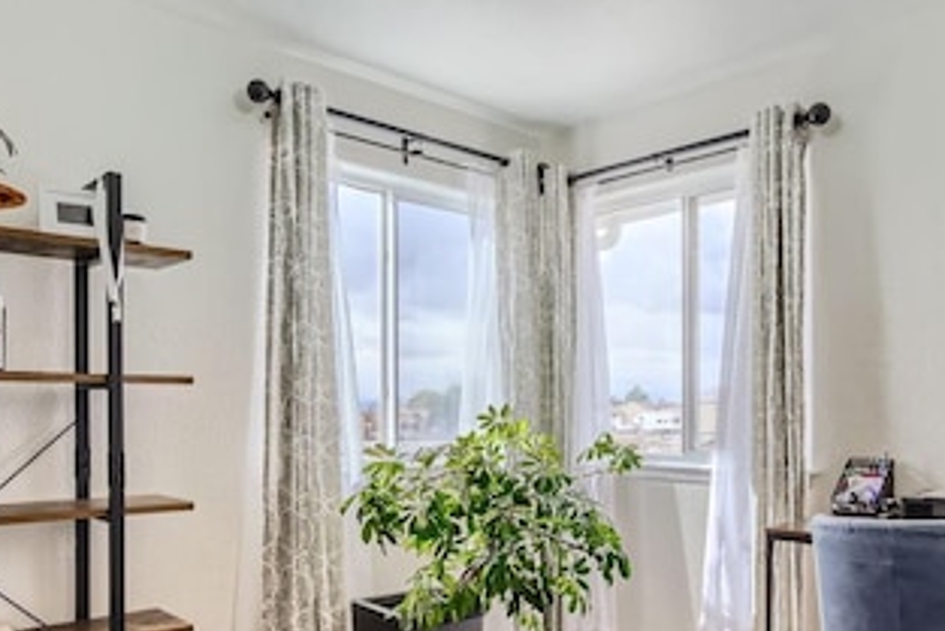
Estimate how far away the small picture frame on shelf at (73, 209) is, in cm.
238.9
